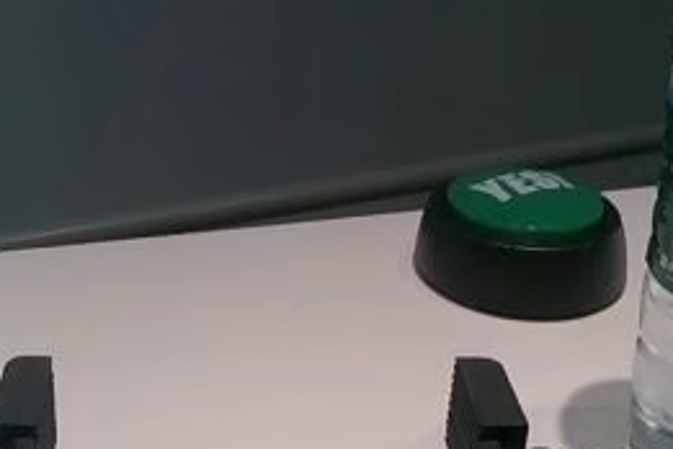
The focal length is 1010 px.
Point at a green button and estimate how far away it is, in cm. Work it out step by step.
Position in the image: (527, 205)
Opposite edges: (452, 207), (602, 207)
Apparent size = 602 - 452 = 150 px
True size: about 5.9 cm
Distance = focal length * true size / apparent size = 1010 * 5.9 / 150 = 39.7 cm
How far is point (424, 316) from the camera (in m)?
0.396
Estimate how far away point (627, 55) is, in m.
1.077
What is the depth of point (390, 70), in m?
1.002
